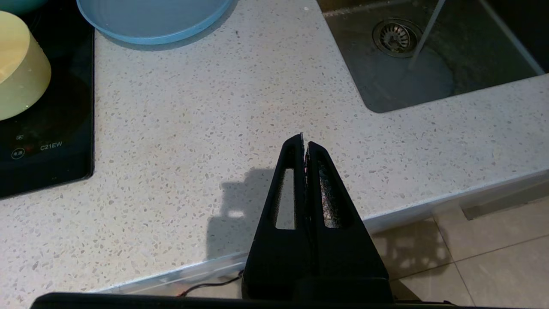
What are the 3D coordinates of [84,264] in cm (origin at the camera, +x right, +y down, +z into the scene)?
(-16.4, 9.2, 23.8)

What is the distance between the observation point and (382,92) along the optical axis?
566mm

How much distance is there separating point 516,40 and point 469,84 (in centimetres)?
15.7

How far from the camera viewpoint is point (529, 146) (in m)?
0.28

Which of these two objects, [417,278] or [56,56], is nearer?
[56,56]

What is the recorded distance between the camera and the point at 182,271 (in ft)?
0.79

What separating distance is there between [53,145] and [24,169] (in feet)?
0.11

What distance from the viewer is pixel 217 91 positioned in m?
0.31

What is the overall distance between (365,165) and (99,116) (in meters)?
0.28

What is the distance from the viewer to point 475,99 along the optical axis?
11.77 inches

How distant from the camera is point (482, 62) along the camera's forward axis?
0.58m

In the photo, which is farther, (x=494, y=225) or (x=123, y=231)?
(x=494, y=225)

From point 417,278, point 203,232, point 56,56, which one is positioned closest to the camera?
point 203,232

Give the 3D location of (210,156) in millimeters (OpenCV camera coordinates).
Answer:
(-64, -3, 279)

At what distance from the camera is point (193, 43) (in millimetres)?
337

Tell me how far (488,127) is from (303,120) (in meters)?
0.19

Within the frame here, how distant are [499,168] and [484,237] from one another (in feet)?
3.00

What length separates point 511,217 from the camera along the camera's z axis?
1.00 m

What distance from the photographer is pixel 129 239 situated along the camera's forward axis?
0.25 meters

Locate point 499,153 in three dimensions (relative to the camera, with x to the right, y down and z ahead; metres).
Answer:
(0.223, -0.005, 0.273)

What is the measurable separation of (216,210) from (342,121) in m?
0.16

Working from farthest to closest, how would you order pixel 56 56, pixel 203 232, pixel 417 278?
pixel 417 278 → pixel 56 56 → pixel 203 232

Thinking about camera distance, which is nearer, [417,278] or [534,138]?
[534,138]
